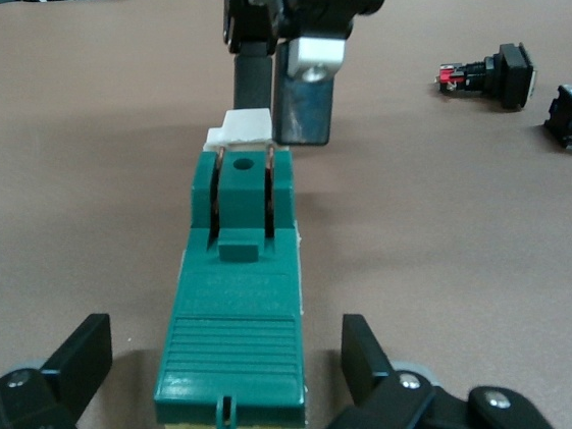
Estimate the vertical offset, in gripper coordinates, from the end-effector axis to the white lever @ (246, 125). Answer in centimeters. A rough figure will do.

9 centimeters up.

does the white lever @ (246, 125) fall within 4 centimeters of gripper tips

No.

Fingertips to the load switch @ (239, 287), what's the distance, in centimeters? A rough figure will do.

About 4 centimeters.

